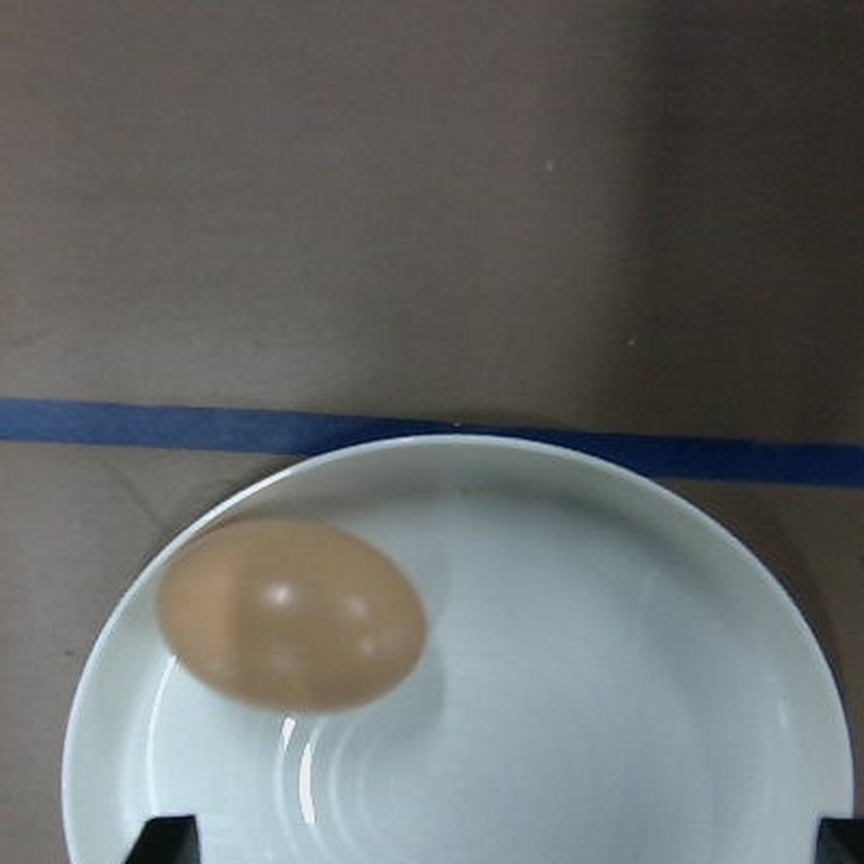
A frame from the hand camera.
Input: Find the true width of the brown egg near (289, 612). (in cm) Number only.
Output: 4.1
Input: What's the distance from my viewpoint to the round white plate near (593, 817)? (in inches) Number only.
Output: 9.6
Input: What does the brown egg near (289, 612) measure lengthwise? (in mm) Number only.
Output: 58
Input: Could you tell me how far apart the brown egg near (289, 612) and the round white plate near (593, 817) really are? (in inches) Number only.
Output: 3.9
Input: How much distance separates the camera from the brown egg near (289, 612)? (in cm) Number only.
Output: 20.1
